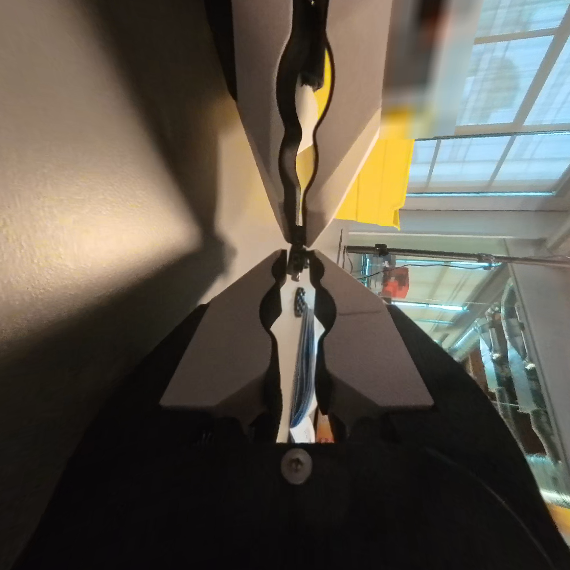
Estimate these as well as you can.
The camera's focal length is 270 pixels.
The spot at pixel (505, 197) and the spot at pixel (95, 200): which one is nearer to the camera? spot at pixel (95, 200)
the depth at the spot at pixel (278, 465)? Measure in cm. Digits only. 5.2
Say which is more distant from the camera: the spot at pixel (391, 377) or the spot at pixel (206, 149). spot at pixel (206, 149)
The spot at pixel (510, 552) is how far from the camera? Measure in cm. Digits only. 4.0
